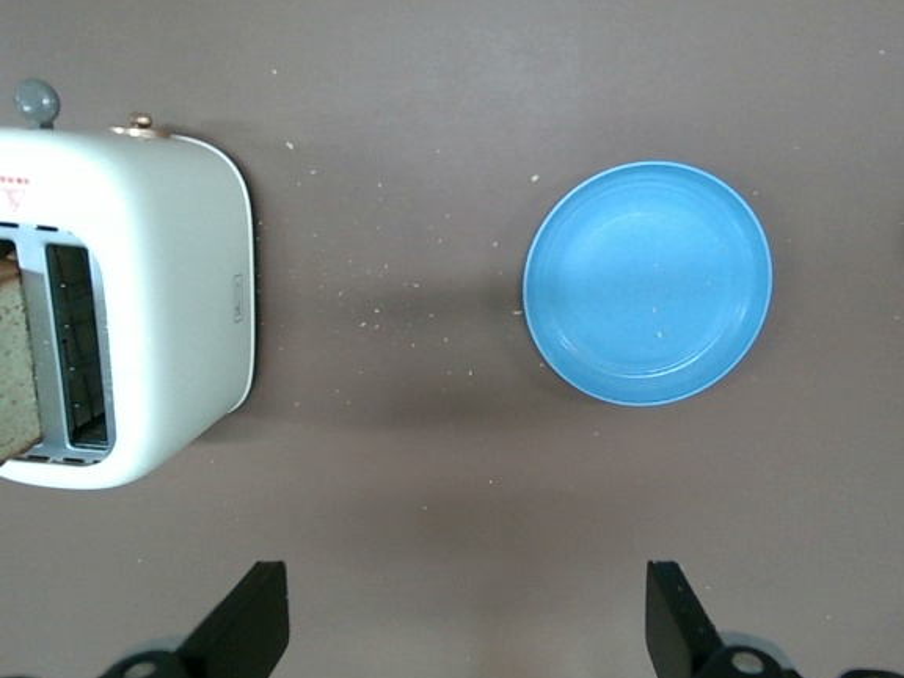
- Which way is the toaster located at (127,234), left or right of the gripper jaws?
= left
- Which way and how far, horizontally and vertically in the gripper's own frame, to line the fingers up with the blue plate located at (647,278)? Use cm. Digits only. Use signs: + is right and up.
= [12.5, 8.6]
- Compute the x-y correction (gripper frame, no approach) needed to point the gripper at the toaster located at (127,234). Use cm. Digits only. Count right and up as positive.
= [-20.7, 10.8]
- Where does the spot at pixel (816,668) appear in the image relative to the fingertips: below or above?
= below
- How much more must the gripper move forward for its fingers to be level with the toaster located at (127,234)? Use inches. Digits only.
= 7.5
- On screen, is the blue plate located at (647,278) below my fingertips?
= no
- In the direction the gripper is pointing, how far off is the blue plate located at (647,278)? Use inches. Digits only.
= 13.7
